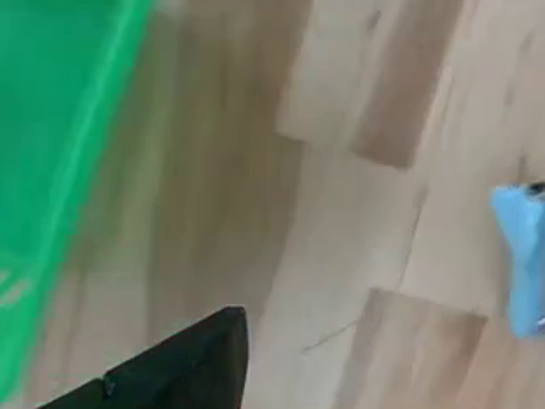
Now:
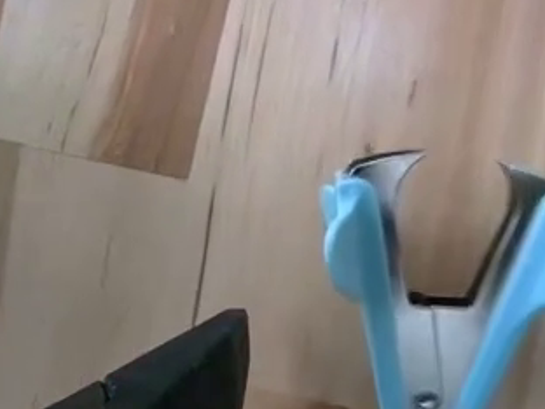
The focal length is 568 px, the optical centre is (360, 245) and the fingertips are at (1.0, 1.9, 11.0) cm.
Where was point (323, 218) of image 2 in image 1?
[494, 205]
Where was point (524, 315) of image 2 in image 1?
out of view
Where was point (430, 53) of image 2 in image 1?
out of view
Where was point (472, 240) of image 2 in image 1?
out of view
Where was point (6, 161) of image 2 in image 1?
[295, 153]
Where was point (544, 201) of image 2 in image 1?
out of view
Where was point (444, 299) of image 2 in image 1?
out of view
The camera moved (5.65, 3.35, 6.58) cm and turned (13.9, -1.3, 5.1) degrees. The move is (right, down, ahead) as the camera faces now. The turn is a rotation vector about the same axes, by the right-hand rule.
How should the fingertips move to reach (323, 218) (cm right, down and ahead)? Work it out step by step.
In image 1: (494, 205)
Lens distortion: small
Without the rotation = (494, 205) rotated by (-13.9, 1.3, -5.1) degrees = (511, 331)
Disparity in x = 511 - 323 = 188 px
Pixels from centre = 511 - 360 = 151 px
Depth = (focal length × move right - pixels from centre × move ahead) / disparity = (568 × 5.65 - 151 × 6.58) / 188 = (3209.2 - 993.58) / 188 = 2215.62 / 188 = 11.8 cm
Right of the camera = (x - centre x) × depth / focal length = (323 - 360) × 11.8 / 568 = -0.8 cm
Down from the camera = (y - centre y) × depth / focal length = (218 - 245) × 11.8 / 568 = -0.6 cm
From the fingertips = (right, down, depth) - fingertips = (-0.8, -0.6, 11.8) - (1.0, 1.9, 11.0) = (-1.8, -2.5, 0.8) cm
If I closed now, would that point be between the fingertips? no
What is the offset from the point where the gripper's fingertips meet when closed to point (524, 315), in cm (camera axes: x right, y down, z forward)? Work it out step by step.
In image 1: out of view, so can't triangulate
Depth ≈ 10.4 cm
Right of the camera = (x - centre x) × depth / focal length = (524 - 360) × 10.4 / 568 = 3.0 cm
Down from the camera = (y - centre y) × depth / focal length = (315 - 245) × 10.4 / 568 = 1.3 cm
From the fingertips = (right, down, depth) - fingertips = (3.0, 1.3, 10.4) - (1.0, 1.9, 11.0) = (2.0, -0.6, -0.6) cm
If I closed now, would that point be between the fingertips? maybe
